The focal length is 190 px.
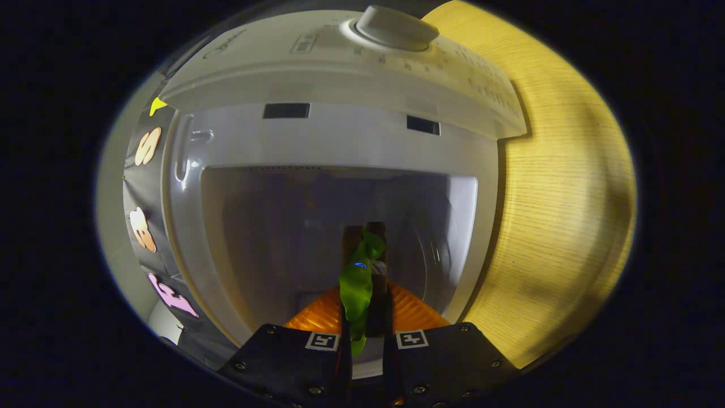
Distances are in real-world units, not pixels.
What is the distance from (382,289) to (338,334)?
0.163ft

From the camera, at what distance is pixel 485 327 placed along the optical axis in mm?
147

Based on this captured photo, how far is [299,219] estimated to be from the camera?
205mm

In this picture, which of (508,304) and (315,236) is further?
(315,236)

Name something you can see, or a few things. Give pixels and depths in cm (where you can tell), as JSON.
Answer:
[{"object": "orange ribbed dish", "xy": [410, 314], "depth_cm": 8.5}, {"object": "microwave control panel", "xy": [340, 62]}, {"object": "wooden tabletop", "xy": [566, 198]}, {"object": "green pepper-like vegetable", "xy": [357, 286]}]

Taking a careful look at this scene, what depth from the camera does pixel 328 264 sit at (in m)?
0.232

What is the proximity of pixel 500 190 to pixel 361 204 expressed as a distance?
0.529 ft

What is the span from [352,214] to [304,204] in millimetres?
59

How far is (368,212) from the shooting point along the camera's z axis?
22.8cm

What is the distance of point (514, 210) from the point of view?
0.467 feet

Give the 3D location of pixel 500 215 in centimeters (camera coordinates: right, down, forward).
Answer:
(13.9, 0.5, 15.9)

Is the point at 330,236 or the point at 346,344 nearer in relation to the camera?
the point at 346,344

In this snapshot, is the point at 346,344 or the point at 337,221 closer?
the point at 346,344

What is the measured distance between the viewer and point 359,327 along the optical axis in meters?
0.084

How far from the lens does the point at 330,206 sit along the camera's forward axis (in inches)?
8.39

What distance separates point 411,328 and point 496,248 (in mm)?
149

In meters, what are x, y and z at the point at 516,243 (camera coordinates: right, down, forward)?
(0.147, 0.037, 0.138)

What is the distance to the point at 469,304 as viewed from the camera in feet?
0.607
